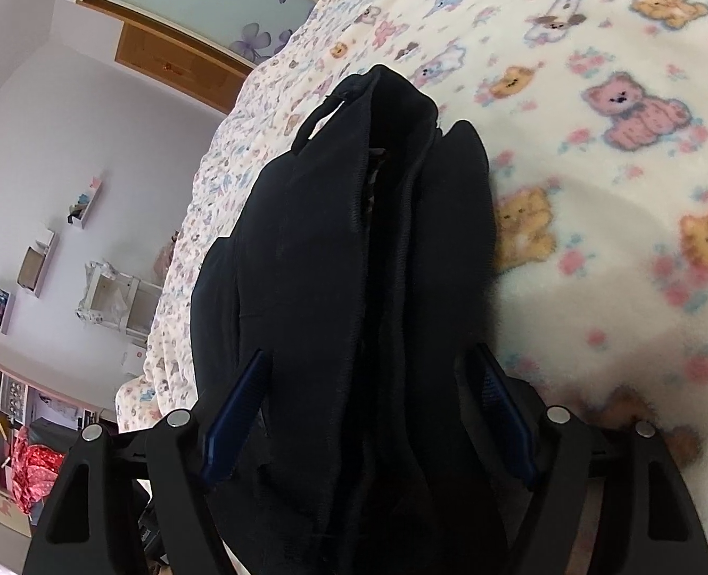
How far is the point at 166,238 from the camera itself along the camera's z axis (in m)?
2.343

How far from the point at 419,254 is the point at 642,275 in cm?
7.0

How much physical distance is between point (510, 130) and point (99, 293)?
7.893ft

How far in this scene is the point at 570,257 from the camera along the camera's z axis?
79 millimetres

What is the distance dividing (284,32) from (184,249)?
5.894ft

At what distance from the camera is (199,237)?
706 mm

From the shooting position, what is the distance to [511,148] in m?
0.107

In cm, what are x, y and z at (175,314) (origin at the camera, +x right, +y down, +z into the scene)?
(-40.1, 6.7, 66.6)

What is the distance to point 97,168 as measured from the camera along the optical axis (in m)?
1.991

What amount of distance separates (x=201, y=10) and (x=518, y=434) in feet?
8.332

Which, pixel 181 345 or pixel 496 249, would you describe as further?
pixel 181 345

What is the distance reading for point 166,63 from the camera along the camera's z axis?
224.2 cm

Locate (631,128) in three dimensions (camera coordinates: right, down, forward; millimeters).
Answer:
(88, -49, 67)

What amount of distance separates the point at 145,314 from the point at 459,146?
7.767 ft

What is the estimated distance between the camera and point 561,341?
76 millimetres

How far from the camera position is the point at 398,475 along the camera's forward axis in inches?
3.55

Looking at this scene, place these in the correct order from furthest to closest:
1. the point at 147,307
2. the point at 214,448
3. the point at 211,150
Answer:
the point at 147,307 → the point at 211,150 → the point at 214,448

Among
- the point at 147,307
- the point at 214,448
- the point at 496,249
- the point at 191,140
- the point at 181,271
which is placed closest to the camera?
the point at 214,448

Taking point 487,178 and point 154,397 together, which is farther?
point 154,397

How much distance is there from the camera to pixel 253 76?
102.0 centimetres

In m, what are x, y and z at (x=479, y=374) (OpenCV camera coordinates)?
(0.035, 0.025, 0.085)

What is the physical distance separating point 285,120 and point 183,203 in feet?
8.287

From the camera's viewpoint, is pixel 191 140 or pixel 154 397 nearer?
pixel 154 397
